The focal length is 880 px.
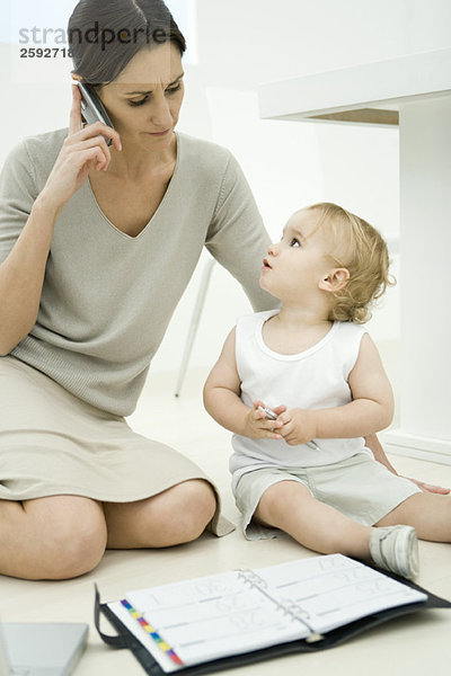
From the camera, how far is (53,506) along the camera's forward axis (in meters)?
1.13

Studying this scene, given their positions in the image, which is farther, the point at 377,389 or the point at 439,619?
the point at 377,389

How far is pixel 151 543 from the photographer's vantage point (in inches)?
48.8

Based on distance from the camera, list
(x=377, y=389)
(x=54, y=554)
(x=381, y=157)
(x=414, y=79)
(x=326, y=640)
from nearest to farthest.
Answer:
1. (x=326, y=640)
2. (x=54, y=554)
3. (x=377, y=389)
4. (x=414, y=79)
5. (x=381, y=157)

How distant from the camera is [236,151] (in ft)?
9.33

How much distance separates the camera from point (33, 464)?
1.18m

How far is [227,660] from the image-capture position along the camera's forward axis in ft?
2.89

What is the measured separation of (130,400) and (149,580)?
1.22 feet

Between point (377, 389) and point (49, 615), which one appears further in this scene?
point (377, 389)

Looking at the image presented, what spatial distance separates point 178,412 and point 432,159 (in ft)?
3.07

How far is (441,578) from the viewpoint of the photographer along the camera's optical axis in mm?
1133

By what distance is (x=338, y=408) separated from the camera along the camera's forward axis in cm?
129

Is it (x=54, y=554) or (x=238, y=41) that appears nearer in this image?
(x=54, y=554)

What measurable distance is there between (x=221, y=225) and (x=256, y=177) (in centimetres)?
149

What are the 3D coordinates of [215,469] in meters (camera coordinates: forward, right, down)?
(1.72, -0.02, 0.26)

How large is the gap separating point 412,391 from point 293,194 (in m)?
1.37

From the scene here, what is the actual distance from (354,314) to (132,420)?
97cm

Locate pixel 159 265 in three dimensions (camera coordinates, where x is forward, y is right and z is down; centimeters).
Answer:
(138, -10, -11)

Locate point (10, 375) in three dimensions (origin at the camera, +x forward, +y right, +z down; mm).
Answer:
(1301, -316, 56)

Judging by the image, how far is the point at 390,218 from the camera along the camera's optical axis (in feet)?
11.4

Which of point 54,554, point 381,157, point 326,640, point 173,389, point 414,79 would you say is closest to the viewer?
point 326,640

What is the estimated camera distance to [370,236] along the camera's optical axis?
55.0 inches

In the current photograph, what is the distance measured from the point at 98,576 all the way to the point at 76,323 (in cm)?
40
